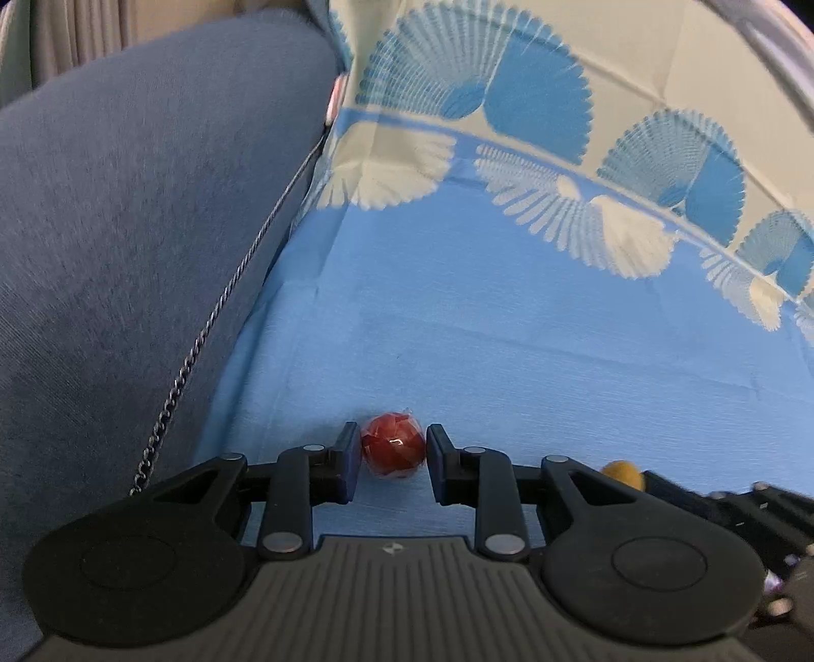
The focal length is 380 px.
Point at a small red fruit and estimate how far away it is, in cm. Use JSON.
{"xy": [393, 446], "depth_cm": 14.3}
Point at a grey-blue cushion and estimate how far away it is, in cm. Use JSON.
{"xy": [127, 229], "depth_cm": 10.9}
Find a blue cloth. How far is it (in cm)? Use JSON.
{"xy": [509, 331], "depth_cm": 26.4}
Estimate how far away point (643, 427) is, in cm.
23.0
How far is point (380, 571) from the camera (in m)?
0.055
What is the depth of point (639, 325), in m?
0.290
